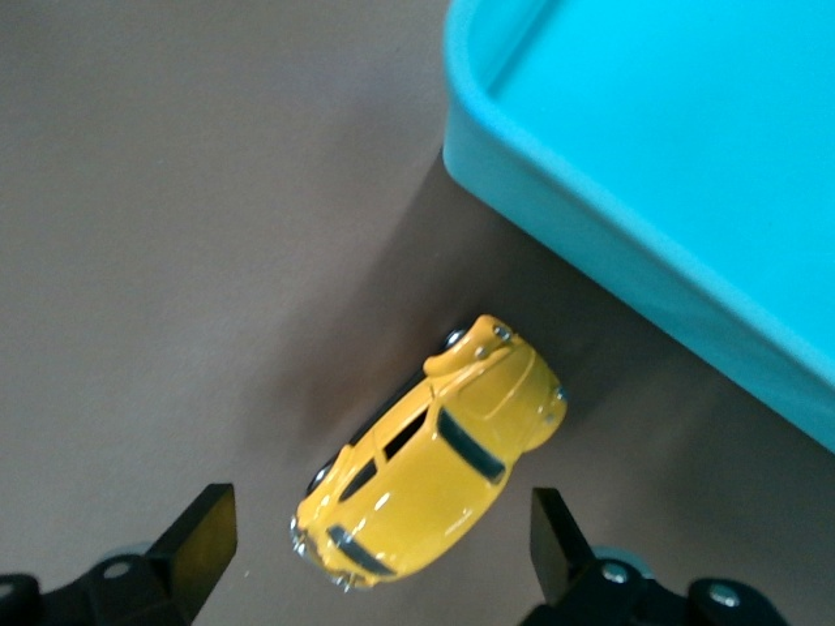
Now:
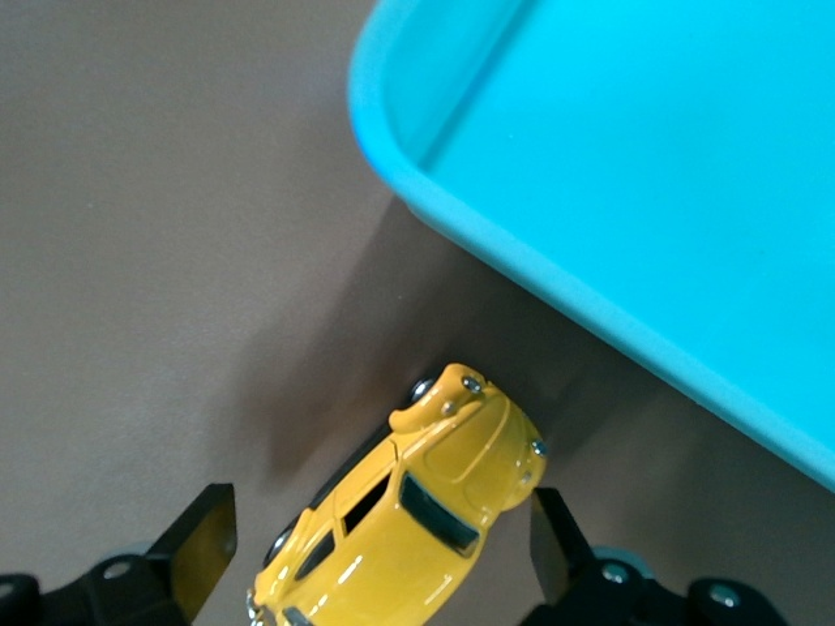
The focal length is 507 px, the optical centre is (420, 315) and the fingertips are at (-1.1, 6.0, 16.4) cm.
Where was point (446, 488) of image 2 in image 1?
[477, 424]
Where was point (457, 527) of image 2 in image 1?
[486, 459]
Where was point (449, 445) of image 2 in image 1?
[481, 385]
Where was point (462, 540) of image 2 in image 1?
[490, 471]
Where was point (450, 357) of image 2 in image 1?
[481, 311]
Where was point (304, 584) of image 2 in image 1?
[347, 506]
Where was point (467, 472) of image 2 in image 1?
[496, 411]
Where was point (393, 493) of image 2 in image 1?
[431, 425]
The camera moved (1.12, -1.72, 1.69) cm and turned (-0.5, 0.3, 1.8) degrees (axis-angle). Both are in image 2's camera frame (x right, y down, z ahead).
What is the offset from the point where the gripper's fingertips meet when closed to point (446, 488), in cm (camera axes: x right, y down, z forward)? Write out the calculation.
Same point in image 1: (477, 424)
Lens distortion: small
Corrected for the turn = (477, 424) rotated by (0.5, -0.3, -1.8) degrees = (478, 418)
Disparity in y = 418 - 488 = -70 px
Pixels from centre = 418 - 315 = 103 px
Depth = (focal length · move down - pixels from centre · move ahead) / disparity = (507 · (-1.72) - 103 · 1.69) / (-70) = (-872.04 - 174.07) / (-70) = -1046.11 / (-70) = 14.9 cm
Right of the camera = (x - centre x) · depth / focal length = (446 - 420) · 14.9 / 507 = 0.8 cm
Down from the camera = (y - centre y) · depth / focal length = (488 - 315) · 14.9 / 507 = 5.1 cm
From the fingertips = (right, down, depth) - fingertips = (0.8, 5.1, 14.9) - (-1.1, 6.0, 16.4) = (1.9, -0.9, -1.5) cm
Would closing now pinch that exact spot? yes
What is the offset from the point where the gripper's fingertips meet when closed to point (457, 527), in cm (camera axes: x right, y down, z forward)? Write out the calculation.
Same point in image 1: (486, 459)
Lens distortion: small
Corrected for the turn = (486, 459) rotated by (0.5, -0.3, -1.8) degrees = (488, 452)
Disparity in y = 452 - 527 = -75 px
Pixels from centre = 452 - 315 = 137 px
Depth = (focal length · move down - pixels from centre · move ahead) / disparity = (507 · (-1.72) - 137 · 1.69) / (-75) = (-872.04 - 231.53) / (-75) = -1103.57 / (-75) = 14.7 cm
Right of the camera = (x - centre x) · depth / focal length = (457 - 420) · 14.7 / 507 = 1.1 cm
Down from the camera = (y - centre y) · depth / focal length = (527 - 315) · 14.7 / 507 = 6.1 cm
From the fingertips = (right, down, depth) - fingertips = (1.1, 6.1, 14.7) - (-1.1, 6.0, 16.4) = (2.2, 0.1, -1.7) cm
Would closing now pinch that exact spot? maybe
